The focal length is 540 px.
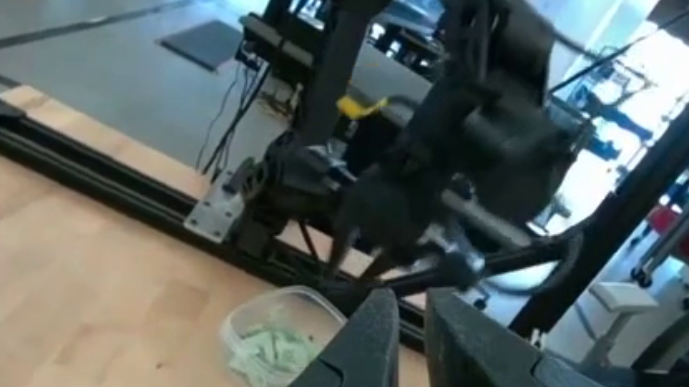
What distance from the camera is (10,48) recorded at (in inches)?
108.70

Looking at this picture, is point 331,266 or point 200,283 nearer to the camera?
point 331,266

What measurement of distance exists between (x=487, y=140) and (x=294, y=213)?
1.068 ft

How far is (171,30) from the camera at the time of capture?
4.248m

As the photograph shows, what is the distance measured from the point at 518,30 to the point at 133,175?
0.500 metres

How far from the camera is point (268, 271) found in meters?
0.669

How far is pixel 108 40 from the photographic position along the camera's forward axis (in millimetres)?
3469

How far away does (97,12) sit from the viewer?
3797mm

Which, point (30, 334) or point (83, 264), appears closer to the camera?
point (30, 334)

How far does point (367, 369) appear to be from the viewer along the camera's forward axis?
70 mm

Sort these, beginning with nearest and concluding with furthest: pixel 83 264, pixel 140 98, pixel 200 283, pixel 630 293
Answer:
pixel 83 264, pixel 200 283, pixel 630 293, pixel 140 98

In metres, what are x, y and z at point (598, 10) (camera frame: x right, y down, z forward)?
(2.353, -1.689, 4.953)

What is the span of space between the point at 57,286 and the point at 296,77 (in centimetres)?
76.7

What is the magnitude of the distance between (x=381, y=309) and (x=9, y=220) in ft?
1.853

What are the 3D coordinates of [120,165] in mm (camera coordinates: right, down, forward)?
(-286, -36, 693)

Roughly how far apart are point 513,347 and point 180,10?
205.36 inches

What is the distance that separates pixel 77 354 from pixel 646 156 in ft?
1.977

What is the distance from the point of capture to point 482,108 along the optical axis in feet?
1.272

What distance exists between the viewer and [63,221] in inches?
22.82

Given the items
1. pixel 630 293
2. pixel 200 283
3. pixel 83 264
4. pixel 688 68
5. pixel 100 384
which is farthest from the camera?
pixel 688 68

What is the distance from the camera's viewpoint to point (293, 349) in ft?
1.880

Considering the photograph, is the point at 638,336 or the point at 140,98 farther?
the point at 140,98

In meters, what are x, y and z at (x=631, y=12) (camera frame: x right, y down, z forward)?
(2.605, -1.640, 4.838)
